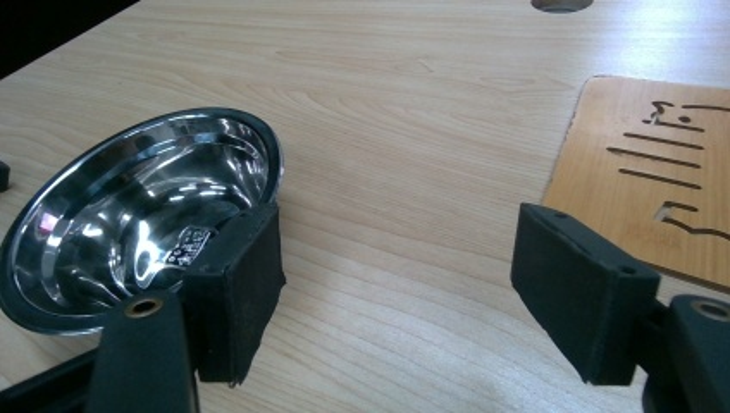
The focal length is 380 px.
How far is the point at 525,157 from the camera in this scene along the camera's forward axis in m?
0.215

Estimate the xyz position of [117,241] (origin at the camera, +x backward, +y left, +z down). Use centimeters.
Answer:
(-20.7, 13.7, 2.0)

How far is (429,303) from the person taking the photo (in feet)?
0.551

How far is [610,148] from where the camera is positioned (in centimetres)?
20.4

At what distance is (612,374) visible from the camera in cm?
7.1

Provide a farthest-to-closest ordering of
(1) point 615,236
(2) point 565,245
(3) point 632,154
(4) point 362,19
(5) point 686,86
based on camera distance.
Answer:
1. (4) point 362,19
2. (5) point 686,86
3. (3) point 632,154
4. (1) point 615,236
5. (2) point 565,245

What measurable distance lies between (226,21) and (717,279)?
47.4 centimetres

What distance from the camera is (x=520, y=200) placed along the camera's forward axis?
0.642 feet

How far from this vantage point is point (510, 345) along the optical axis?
5.93 inches

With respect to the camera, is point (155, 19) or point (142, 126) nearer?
point (142, 126)

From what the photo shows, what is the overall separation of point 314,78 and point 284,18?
14.4cm

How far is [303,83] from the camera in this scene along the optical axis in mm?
308

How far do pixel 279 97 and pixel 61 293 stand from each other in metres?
0.196

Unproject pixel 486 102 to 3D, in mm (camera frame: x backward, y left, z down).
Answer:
(-253, -83, -70)

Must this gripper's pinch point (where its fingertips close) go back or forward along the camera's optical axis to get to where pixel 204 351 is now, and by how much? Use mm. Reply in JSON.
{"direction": "back", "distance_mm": 44}

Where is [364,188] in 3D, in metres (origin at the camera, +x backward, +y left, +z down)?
(-0.220, 0.000, -0.010)

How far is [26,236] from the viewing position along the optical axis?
0.179 metres

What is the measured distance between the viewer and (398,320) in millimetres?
165

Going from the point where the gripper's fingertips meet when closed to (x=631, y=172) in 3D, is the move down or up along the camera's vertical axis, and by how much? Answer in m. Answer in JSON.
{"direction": "up", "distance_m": 0.024}

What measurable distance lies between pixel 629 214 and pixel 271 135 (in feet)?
0.588

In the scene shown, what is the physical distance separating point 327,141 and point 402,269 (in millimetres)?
111

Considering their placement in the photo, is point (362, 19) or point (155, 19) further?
point (155, 19)

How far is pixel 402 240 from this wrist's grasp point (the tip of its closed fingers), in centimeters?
8.2

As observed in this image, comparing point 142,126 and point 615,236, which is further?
point 142,126

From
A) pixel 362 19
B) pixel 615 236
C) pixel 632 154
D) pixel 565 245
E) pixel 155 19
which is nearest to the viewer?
pixel 565 245

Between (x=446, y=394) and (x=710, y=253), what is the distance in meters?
0.128

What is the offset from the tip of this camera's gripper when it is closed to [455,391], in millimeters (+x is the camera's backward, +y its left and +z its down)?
(-31, -26, 65)
